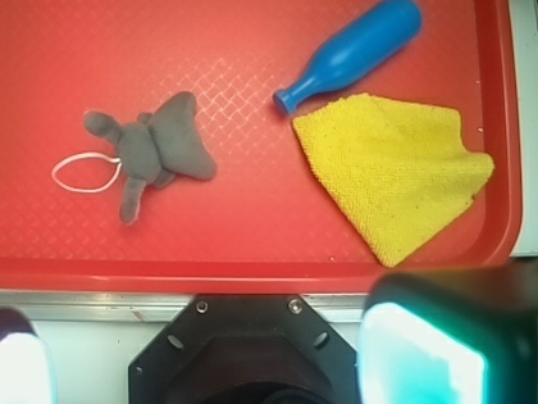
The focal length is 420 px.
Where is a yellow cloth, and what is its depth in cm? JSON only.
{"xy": [392, 160], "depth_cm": 26.3}
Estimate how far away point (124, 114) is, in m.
0.292
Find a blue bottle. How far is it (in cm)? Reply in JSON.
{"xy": [381, 31], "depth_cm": 27.8}
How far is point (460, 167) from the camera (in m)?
0.257
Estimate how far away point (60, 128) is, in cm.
29.1
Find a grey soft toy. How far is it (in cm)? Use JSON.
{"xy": [159, 146], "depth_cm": 27.2}
